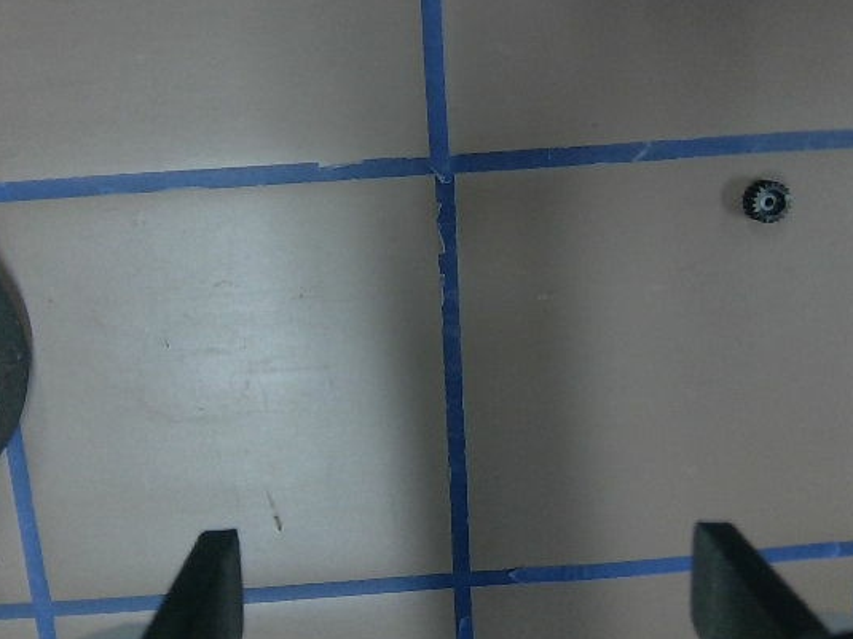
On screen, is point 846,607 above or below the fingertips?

below

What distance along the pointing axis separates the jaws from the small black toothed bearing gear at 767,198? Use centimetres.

23.5 cm

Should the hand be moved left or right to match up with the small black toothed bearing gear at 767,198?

right

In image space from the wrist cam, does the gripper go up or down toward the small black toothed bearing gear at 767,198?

up

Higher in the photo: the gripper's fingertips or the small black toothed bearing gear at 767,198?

the small black toothed bearing gear at 767,198

